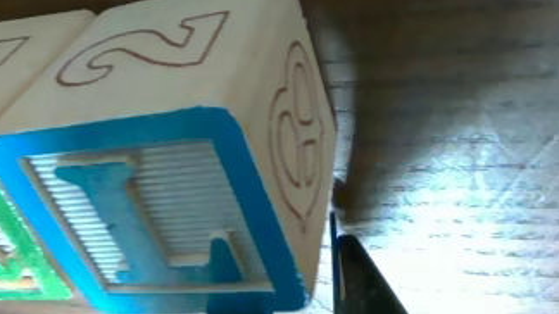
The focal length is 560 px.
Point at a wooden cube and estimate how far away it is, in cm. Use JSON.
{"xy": [159, 149], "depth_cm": 5.4}
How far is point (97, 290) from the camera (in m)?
0.068
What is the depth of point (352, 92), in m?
0.083
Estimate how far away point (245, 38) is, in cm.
6.0
